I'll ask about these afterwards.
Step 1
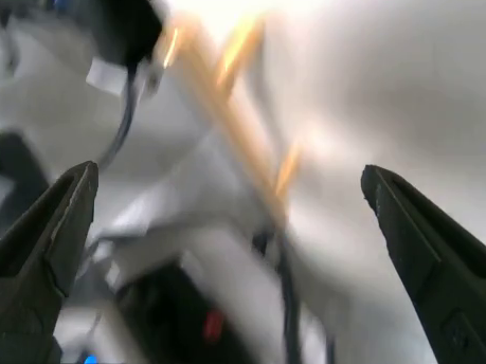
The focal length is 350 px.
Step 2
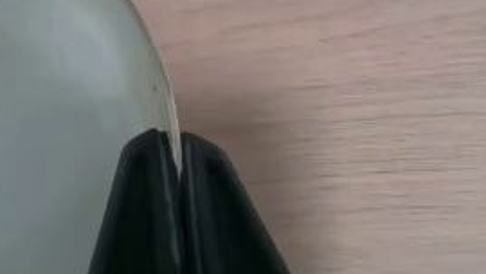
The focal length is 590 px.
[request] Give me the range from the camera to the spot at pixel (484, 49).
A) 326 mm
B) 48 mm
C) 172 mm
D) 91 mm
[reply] C
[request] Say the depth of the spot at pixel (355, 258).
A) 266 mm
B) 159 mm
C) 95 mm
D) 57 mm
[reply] B
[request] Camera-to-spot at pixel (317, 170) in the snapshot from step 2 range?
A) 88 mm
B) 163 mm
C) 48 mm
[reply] B
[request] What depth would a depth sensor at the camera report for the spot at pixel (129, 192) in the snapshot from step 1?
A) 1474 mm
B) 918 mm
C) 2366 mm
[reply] B
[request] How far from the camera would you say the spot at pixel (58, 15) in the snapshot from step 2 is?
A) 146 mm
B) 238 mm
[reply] A
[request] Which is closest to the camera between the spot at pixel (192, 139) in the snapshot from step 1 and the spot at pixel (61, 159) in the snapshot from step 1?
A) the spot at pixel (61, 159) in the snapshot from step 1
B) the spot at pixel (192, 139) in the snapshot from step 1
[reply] A
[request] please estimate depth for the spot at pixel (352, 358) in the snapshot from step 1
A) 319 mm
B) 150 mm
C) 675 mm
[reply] C
